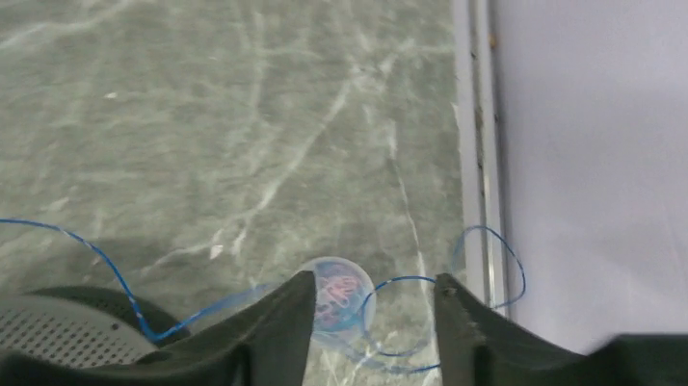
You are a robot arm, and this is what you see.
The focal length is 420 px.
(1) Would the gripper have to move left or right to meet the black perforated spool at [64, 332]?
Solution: left
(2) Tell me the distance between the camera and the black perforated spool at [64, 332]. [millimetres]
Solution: ~223 millimetres
